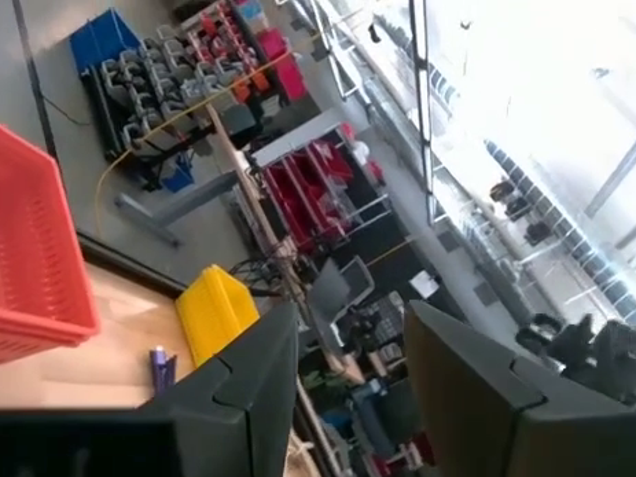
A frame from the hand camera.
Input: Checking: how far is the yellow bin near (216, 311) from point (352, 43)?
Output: 4.80 m
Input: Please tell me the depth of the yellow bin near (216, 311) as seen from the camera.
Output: 0.55 m
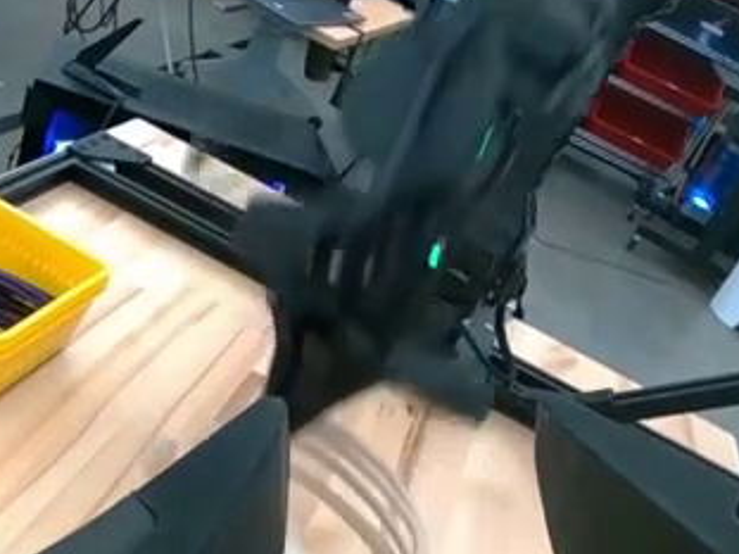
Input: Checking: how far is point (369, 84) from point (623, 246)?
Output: 3.80 m
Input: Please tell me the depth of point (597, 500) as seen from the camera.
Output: 0.09 m
